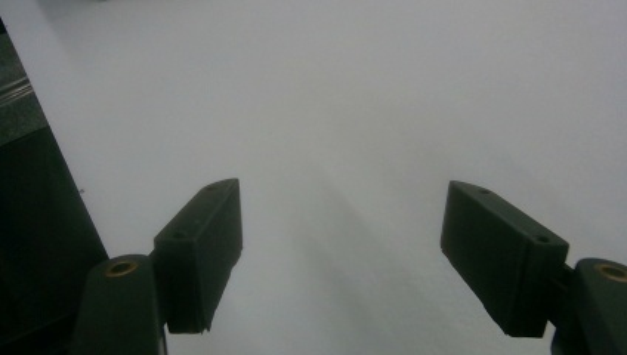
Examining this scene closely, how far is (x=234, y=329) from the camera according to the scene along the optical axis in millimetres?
162

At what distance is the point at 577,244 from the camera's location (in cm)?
17.6

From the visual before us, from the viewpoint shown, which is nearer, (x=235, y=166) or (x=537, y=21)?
(x=235, y=166)

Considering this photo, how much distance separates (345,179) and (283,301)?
0.259 ft

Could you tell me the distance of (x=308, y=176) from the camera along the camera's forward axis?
0.659ft

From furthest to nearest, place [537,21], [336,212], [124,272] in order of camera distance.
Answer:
[537,21] > [336,212] > [124,272]

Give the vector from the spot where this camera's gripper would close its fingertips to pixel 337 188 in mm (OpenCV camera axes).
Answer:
(6, 0, 84)

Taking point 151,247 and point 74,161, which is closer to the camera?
point 151,247

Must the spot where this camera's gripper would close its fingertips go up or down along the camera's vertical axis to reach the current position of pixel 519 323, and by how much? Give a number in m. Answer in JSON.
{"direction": "down", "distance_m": 0.026}

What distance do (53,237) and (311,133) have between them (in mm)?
216

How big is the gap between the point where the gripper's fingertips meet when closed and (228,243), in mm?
42

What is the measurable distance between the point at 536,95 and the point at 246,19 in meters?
0.231

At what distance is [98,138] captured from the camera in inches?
8.67

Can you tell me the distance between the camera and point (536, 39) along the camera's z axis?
25.0 centimetres

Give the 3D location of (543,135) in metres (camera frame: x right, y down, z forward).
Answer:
(0.151, -0.028, 0.209)

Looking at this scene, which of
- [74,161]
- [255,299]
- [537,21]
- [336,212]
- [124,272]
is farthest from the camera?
[537,21]

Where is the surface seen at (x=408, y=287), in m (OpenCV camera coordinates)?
(0.050, 0.058, 0.169)

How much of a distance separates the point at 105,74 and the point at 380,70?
21.1cm

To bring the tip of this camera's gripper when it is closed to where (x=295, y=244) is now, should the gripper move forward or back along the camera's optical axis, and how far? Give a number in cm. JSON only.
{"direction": "forward", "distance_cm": 6.9}

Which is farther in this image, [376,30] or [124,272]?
[376,30]

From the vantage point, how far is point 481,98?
0.737ft

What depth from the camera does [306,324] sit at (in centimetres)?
16.2

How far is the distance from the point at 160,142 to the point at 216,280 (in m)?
0.166

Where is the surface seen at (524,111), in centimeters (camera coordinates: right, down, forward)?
(14.4, -4.5, 21.8)

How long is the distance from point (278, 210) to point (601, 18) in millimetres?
301

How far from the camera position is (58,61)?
255 mm

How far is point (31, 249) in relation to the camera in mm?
243
